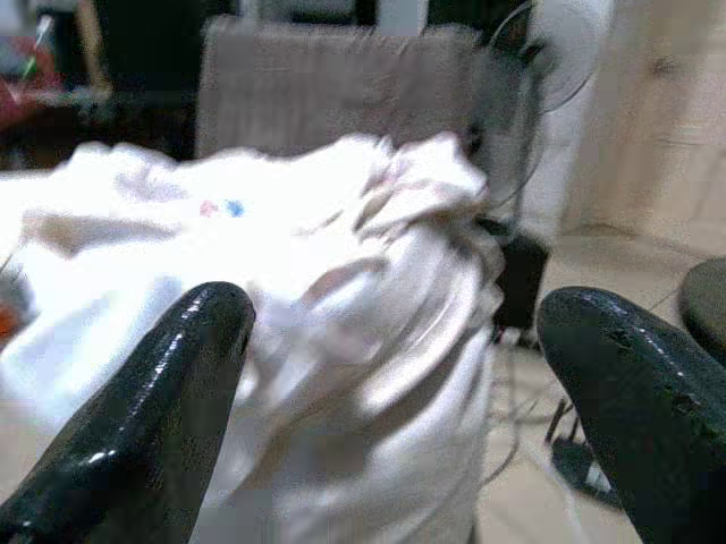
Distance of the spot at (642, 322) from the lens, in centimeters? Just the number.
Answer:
7.5
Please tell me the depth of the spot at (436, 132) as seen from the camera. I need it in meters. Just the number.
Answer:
0.606
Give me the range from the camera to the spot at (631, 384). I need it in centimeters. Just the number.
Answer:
7.3
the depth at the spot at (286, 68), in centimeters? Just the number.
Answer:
63.0
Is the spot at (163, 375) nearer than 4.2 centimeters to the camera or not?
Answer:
No.
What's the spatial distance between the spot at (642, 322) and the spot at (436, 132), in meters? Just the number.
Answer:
0.565
